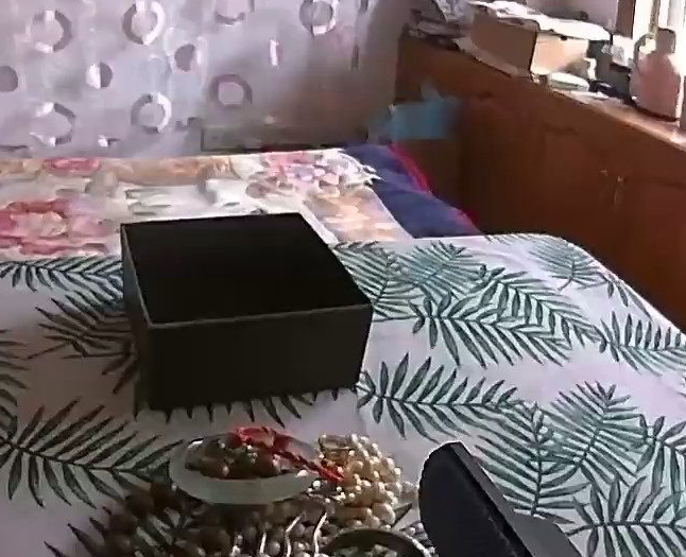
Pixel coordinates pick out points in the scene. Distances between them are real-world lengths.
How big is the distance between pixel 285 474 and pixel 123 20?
6.640ft

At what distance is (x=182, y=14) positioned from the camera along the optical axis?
2014mm

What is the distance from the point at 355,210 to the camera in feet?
4.589

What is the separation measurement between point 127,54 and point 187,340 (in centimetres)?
194.6

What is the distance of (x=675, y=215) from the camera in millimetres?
1404

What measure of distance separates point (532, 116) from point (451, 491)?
1868mm

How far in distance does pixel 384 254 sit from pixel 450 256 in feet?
0.199

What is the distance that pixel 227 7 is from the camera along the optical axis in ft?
6.772

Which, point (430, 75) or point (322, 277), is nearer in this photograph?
point (322, 277)

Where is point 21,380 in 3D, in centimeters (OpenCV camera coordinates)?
(-18.3, 6.1, 34.2)

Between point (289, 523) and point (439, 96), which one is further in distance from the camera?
point (439, 96)

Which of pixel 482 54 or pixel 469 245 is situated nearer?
pixel 469 245

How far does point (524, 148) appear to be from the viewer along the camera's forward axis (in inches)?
73.75

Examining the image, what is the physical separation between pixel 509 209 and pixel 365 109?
75.2 centimetres

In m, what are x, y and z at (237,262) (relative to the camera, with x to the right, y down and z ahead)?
(-0.073, -0.011, 0.450)

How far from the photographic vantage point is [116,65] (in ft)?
6.554

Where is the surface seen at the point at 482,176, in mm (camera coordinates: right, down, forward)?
(459, -317, 2057)

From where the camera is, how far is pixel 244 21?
2107mm

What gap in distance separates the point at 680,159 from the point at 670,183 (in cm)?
6.2

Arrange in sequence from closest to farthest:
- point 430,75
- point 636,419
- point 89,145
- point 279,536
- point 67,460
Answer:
point 279,536 < point 67,460 < point 636,419 < point 89,145 < point 430,75

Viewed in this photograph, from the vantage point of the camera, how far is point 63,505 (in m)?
0.272

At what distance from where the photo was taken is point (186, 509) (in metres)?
0.287

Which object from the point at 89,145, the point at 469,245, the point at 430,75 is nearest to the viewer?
the point at 469,245
